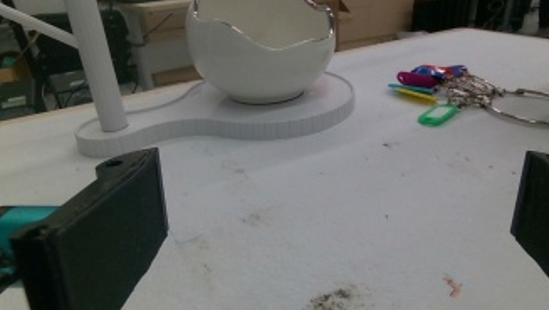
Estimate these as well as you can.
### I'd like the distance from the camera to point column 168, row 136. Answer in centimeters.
about 31.2 centimeters

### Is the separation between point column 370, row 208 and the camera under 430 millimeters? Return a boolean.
true

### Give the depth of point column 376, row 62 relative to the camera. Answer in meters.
about 0.486 meters

